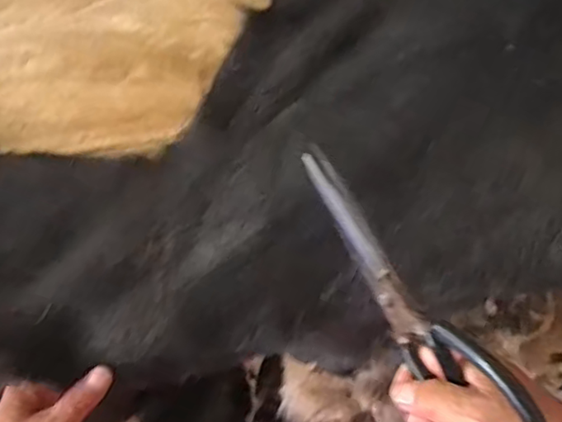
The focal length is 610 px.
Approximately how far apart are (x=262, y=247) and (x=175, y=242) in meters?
0.063

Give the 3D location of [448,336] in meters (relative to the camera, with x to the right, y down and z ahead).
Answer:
(0.089, 0.066, 0.314)

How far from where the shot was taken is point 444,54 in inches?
20.08

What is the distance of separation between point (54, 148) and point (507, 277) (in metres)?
0.372

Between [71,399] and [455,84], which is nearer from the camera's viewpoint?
[71,399]

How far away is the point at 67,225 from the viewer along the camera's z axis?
46.4cm

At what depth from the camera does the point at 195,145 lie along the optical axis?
496mm

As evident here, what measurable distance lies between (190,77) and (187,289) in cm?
18.9

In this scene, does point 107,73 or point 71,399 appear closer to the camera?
point 71,399

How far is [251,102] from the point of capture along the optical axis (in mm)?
501

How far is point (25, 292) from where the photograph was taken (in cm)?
43.4

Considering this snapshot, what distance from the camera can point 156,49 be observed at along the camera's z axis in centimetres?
54.5

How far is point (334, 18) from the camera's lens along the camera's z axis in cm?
53.0

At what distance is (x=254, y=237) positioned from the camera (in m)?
0.456

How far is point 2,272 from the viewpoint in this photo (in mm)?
443

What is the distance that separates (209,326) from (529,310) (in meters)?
0.891

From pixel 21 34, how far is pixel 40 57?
0.122 feet

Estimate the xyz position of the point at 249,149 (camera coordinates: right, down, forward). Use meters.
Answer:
(-0.022, -0.048, 0.487)

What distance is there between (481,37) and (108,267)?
354 mm

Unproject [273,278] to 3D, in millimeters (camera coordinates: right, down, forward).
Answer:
(-3, 49, 443)
